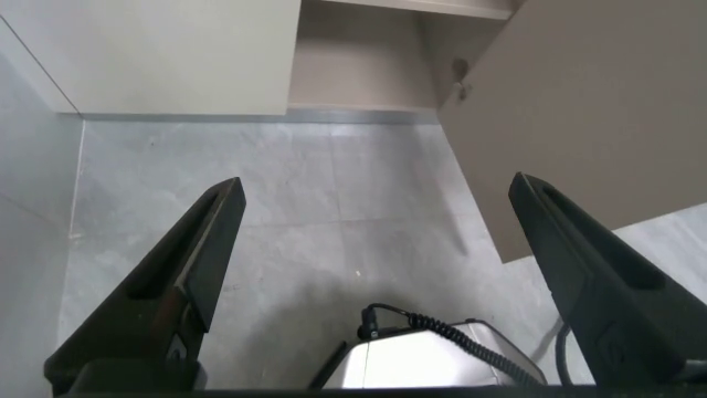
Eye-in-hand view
- What's the camera's distance to the spot at pixel (341, 191)?
- 882 mm
- What's the camera's distance to the spot at pixel (92, 88)?
- 617 mm
- What's the camera's distance to the spot at pixel (71, 94)?
- 622 mm
